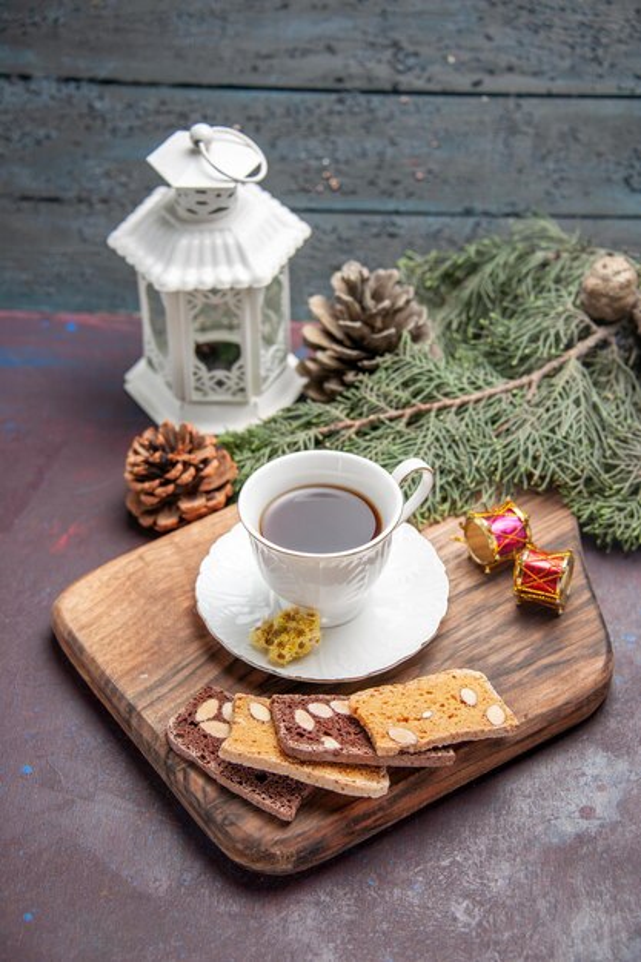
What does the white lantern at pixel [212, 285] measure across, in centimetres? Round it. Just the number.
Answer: 9
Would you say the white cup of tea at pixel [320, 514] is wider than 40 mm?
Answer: Yes
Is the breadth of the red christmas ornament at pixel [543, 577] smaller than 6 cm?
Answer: Yes
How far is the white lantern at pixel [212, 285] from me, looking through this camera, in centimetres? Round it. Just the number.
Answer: 109
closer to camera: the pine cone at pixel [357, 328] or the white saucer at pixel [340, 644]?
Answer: white saucer
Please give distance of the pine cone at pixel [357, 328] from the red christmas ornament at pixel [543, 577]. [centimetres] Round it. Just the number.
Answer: 23
